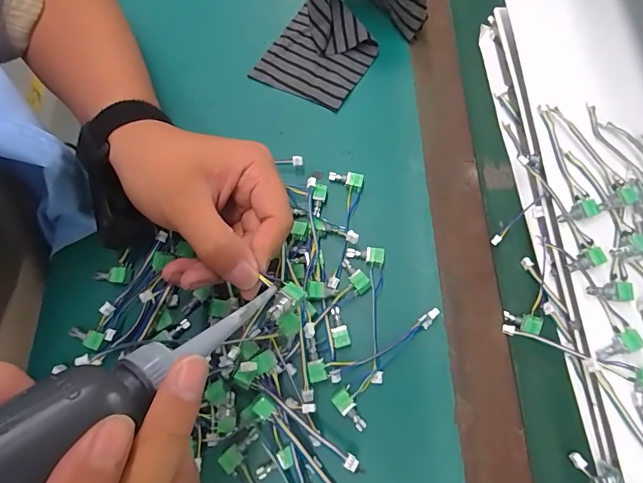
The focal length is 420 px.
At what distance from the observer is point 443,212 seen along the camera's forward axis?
1.114ft

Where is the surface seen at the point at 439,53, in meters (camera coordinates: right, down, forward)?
(0.112, -0.179, 0.383)

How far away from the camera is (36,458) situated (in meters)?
0.15

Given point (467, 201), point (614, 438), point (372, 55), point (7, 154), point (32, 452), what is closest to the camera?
point (32, 452)

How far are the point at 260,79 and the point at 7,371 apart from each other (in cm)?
30.4

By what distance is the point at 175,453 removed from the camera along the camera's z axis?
0.509 feet

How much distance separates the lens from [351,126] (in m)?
0.36

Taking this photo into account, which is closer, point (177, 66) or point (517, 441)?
point (517, 441)

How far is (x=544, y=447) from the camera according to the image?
0.31 metres

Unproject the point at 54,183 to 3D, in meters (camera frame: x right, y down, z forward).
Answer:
(-0.165, -0.037, 0.268)

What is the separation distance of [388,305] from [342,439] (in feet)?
0.31

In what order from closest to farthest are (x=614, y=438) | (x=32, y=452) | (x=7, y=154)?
(x=32, y=452) → (x=7, y=154) → (x=614, y=438)

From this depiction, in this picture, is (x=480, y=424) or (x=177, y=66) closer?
(x=480, y=424)

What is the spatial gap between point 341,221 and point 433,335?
0.367ft

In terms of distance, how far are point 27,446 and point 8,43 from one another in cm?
32.1

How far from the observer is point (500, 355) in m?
0.30

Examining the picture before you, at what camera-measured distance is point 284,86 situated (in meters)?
0.38

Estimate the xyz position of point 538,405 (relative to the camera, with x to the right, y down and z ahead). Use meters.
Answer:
(0.159, 0.118, 0.315)

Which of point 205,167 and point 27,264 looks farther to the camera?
point 27,264

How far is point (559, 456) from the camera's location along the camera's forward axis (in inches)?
11.89

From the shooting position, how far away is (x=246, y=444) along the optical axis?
0.29 meters

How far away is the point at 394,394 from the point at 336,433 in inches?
1.84

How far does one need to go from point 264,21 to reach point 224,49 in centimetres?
5.0
